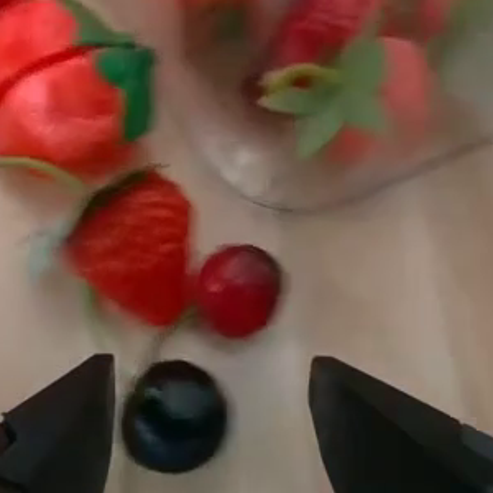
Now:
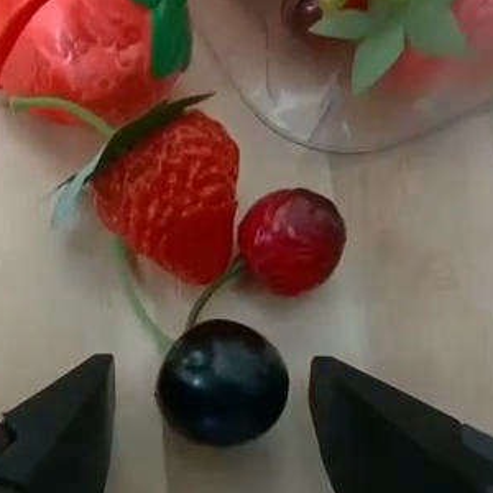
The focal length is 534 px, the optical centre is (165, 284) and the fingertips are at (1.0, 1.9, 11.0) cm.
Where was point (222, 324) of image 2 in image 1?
[176, 364]
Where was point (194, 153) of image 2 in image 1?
[156, 215]
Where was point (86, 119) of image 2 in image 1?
[60, 177]
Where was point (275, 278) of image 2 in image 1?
[223, 323]
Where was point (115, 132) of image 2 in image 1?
[87, 192]
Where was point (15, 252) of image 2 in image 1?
out of view
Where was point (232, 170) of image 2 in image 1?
[188, 228]
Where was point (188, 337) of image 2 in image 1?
[146, 375]
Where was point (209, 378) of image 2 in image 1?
[164, 412]
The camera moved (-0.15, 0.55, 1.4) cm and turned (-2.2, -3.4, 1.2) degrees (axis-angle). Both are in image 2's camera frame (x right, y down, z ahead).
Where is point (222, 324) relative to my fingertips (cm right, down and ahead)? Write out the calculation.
Same point in image 1: (176, 364)
Lens distortion: small
Without the rotation = (176, 364) rotated by (2.2, 3.4, -1.2) degrees = (209, 343)
Disparity in y = 343 - 324 = 19 px
Pixels from centre = 343 - 284 = 59 px
Depth = (focal length * move down - pixels from centre * move ahead) / disparity = (534 * 0.55 - 59 * 1.4) / 19 = (293.7 - 82.6) / 19 = 211.1 / 19 = 11.1 cm
Right of the camera = (x - centre x) * depth / focal length = (222 - 165) * 11.1 / 534 = 1.2 cm
Down from the camera = (y - centre y) * depth / focal length = (324 - 284) * 11.1 / 534 = 0.8 cm
Offset = (right, down, depth) - fingertips = (1.2, 0.8, 11.1) - (1.0, 1.9, 11.0) = (0.2, -1.1, 0.1) cm
Between the fingers? maybe
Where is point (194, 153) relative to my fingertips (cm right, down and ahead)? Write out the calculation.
Same point in image 1: (156, 215)
Lens distortion: small
Without the rotation = (156, 215) rotated by (2.2, 3.4, -1.2) degrees = (186, 194)
Disparity in y = 194 - 153 = 41 px
Pixels from centre = 194 - 284 = -90 px
Depth = (focal length * move down - pixels from centre * move ahead) / disparity = (534 * 0.55 - (-90) * 1.4) / 41 = (293.7 - (-126)) / 41 = 419.7 / 41 = 10.2 cm
Right of the camera = (x - centre x) * depth / focal length = (194 - 165) * 10.2 / 534 = 0.6 cm
Down from the camera = (y - centre y) * depth / focal length = (153 - 284) * 10.2 / 534 = -2.5 cm
Offset = (right, down, depth) - fingertips = (0.6, -2.5, 10.2) - (1.0, 1.9, 11.0) = (-0.4, -4.4, -0.8) cm
Between the fingers? no
